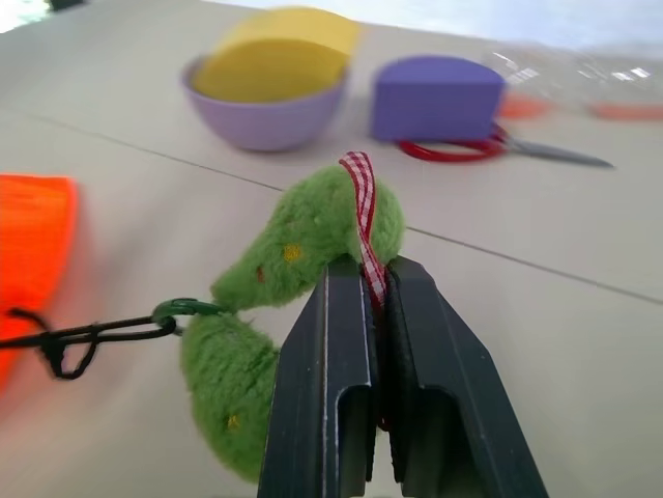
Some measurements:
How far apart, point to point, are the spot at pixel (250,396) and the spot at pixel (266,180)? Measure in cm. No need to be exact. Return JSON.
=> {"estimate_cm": 24}
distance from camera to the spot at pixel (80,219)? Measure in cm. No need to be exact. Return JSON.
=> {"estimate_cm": 29}
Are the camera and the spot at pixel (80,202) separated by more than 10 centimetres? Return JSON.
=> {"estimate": true}
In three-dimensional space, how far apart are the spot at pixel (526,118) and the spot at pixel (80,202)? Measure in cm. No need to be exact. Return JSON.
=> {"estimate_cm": 38}
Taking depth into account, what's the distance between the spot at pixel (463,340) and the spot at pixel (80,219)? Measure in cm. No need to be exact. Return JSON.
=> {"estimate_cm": 30}
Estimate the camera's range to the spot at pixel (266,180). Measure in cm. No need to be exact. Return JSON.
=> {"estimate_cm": 31}
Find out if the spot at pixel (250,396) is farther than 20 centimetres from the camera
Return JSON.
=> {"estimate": false}
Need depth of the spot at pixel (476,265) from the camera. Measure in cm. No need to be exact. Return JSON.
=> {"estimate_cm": 24}
